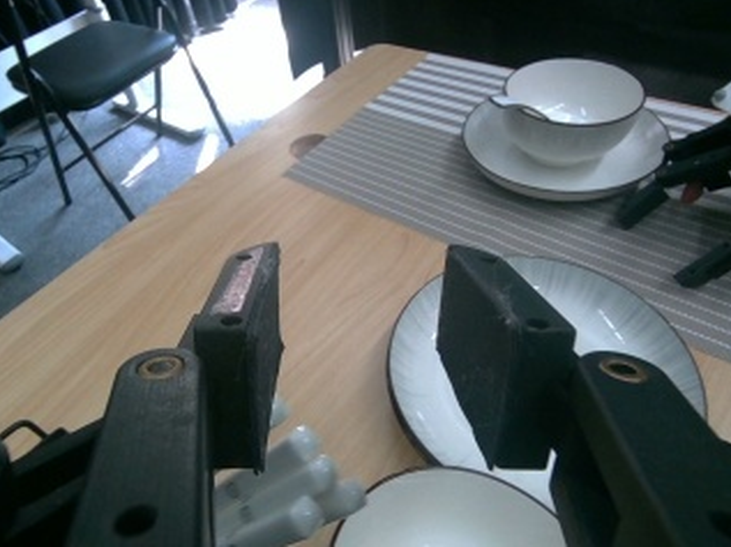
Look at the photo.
the white bowl at x=586, y=93, width
Answer in cm. Tell me briefly.
=> 10.9 cm
the depth at the white bowl at x=586, y=93? Answer in cm. Tell me briefly.
=> The depth is 46.5 cm.
depth of the saucer at x=598, y=178
Answer in cm. Tell me briefly.
=> The depth is 45.0 cm.
